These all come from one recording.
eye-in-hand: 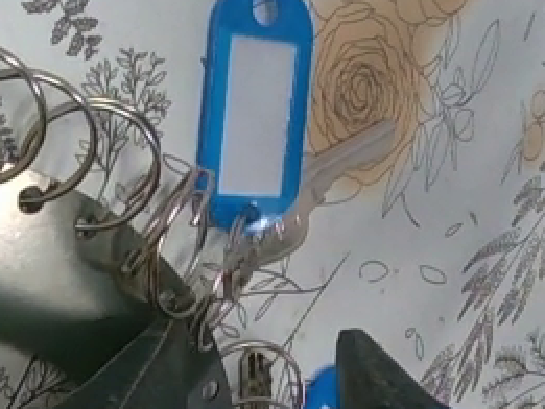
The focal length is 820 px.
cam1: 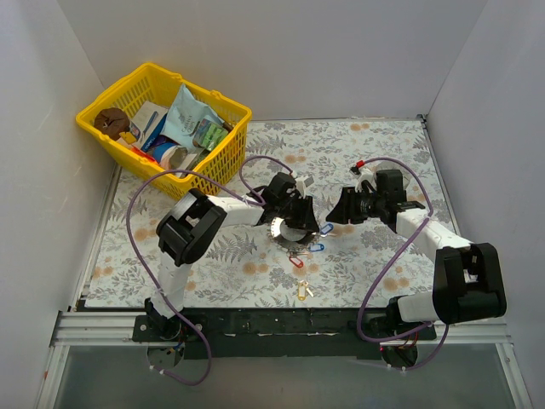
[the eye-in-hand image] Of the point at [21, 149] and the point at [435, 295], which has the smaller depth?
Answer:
The point at [21, 149] is the nearer one.
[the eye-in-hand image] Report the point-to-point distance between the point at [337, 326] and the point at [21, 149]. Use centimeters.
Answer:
Roughly 9.0 cm in a straight line.
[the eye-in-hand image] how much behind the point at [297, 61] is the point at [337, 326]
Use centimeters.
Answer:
2.9 cm farther.
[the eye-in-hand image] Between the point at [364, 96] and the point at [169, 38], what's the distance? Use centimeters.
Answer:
Straight line: 5.5 cm.
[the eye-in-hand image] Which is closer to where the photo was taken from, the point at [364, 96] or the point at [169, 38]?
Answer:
I'd say the point at [169, 38].
